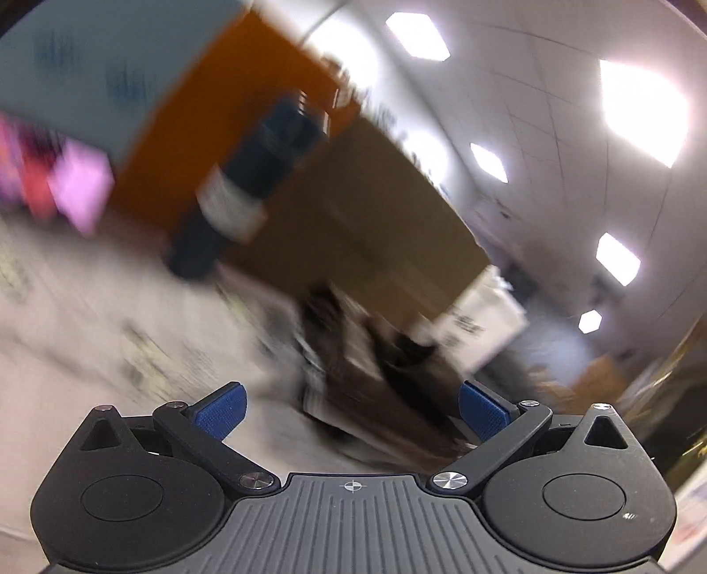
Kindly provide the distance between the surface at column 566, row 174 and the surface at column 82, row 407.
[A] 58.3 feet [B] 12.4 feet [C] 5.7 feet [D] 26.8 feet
B

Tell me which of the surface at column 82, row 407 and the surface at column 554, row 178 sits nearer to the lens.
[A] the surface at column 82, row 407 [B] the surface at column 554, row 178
A

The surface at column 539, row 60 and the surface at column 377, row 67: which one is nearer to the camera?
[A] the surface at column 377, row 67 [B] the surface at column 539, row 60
B

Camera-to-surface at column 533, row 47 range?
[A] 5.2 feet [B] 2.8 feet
A

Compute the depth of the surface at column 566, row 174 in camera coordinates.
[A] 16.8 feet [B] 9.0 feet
B

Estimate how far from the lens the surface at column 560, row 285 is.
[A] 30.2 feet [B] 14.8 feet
B

